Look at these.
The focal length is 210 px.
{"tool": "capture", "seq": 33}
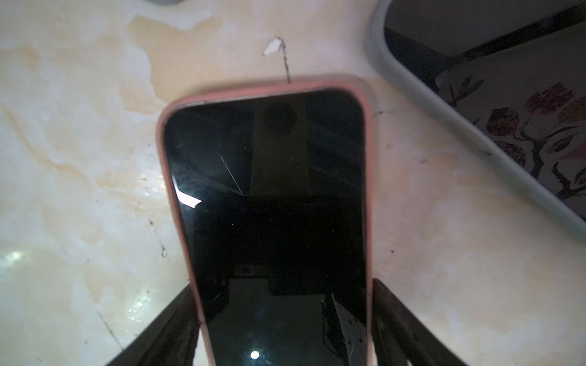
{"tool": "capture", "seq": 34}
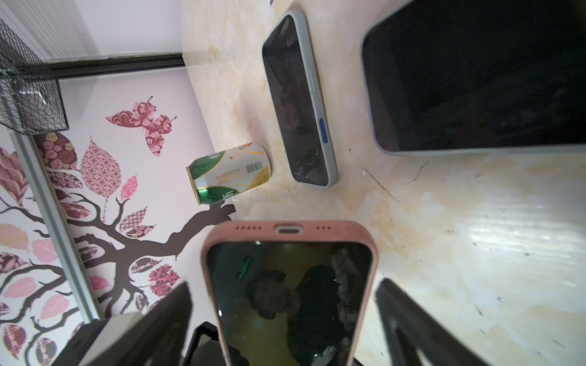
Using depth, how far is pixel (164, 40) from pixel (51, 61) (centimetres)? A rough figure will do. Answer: 30 centimetres
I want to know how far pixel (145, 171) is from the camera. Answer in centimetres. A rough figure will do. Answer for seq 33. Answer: 8 centimetres
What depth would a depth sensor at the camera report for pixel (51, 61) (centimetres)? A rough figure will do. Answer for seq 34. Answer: 57 centimetres
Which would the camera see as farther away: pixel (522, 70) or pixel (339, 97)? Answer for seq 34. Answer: Pixel (339, 97)
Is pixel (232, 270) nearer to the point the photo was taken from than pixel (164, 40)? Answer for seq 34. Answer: Yes
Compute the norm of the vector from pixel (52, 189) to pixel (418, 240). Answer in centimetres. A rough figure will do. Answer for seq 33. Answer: 16 centimetres
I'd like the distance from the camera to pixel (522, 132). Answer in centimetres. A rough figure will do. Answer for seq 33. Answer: 7 centimetres
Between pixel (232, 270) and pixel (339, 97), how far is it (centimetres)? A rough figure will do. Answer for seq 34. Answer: 14 centimetres
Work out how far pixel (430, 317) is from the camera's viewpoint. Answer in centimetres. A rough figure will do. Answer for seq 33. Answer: 10 centimetres
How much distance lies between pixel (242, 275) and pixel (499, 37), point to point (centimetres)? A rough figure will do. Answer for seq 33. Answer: 12 centimetres
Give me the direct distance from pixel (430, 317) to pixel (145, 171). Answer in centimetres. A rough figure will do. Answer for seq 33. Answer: 15 centimetres
